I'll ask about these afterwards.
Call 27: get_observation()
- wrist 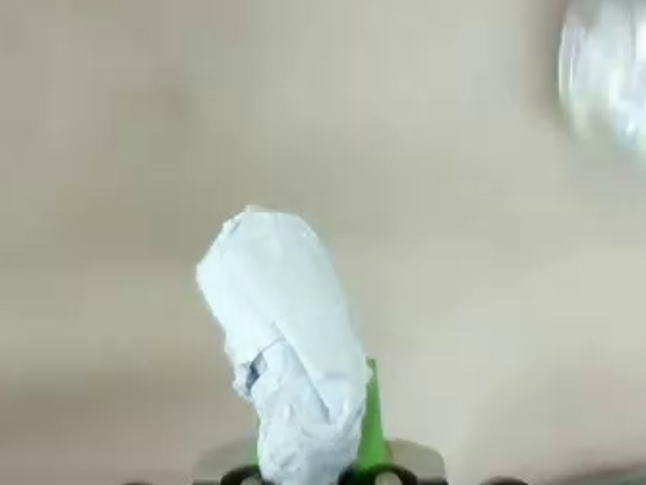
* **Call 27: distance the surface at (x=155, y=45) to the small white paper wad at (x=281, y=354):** 10.0 cm
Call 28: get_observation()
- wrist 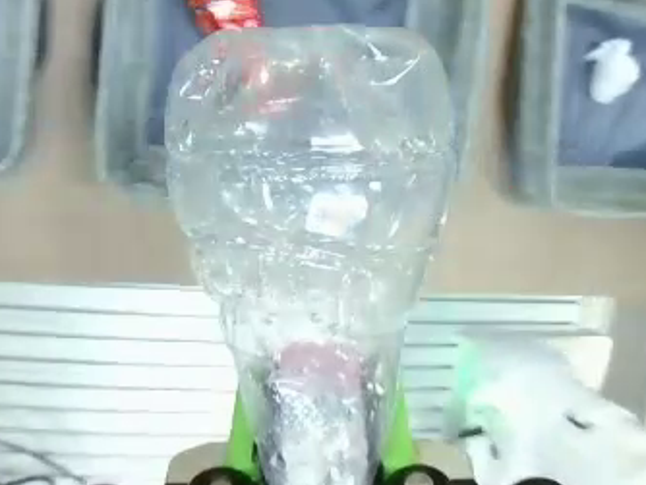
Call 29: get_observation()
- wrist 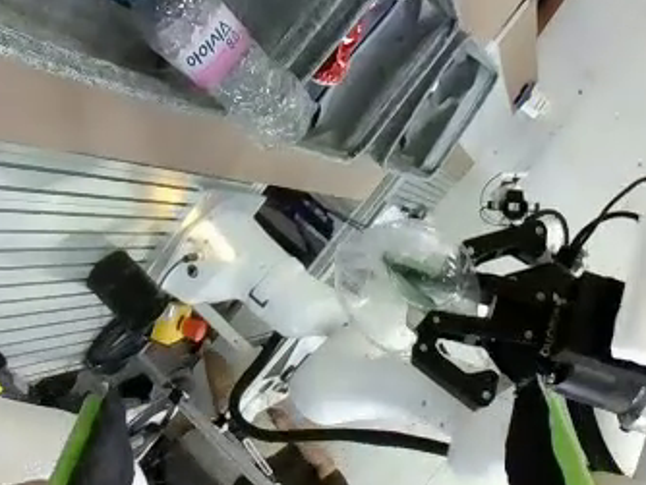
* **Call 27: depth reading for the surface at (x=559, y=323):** 24.2 cm
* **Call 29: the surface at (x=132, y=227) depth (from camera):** 100.7 cm
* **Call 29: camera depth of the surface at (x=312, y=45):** 55.4 cm
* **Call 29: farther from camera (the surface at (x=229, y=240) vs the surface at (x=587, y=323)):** The surface at (x=229, y=240)
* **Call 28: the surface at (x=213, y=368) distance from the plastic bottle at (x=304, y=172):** 70.5 cm
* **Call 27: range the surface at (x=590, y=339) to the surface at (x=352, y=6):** 15.2 cm
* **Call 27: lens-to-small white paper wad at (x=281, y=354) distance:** 11.8 cm
